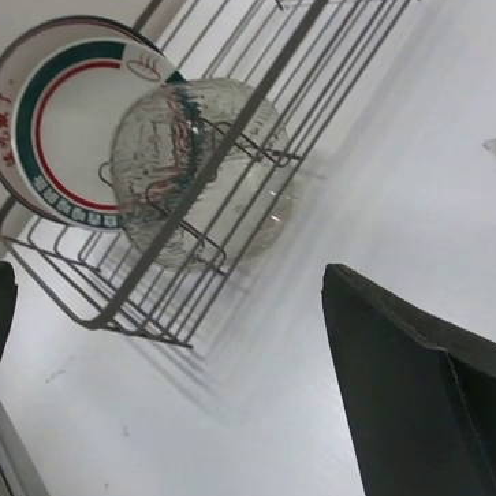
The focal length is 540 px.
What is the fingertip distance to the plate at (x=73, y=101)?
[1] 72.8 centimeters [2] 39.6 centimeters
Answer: 2
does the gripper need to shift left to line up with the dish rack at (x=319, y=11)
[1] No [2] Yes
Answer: 1
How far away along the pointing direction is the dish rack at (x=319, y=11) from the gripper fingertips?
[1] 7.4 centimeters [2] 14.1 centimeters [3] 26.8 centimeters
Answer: 3
